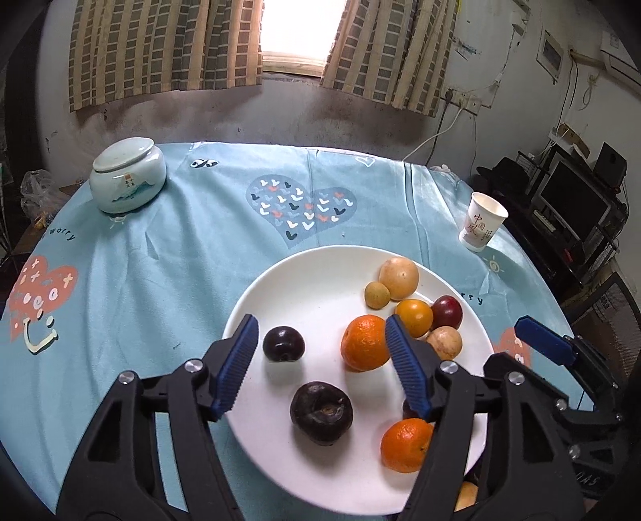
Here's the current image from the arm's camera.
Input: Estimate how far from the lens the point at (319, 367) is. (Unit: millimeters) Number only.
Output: 192
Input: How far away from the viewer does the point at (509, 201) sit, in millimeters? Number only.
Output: 870
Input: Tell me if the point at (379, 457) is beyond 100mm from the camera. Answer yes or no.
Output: Yes.
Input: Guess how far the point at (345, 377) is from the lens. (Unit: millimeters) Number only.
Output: 189
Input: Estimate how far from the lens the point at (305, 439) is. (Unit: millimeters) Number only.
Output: 143
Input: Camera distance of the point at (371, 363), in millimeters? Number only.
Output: 175
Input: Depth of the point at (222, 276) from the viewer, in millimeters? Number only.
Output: 241
